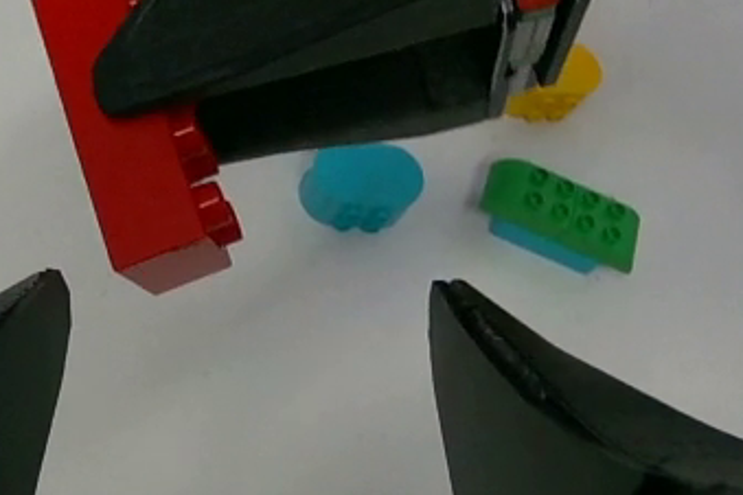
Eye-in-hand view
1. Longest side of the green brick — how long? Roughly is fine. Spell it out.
Four inches
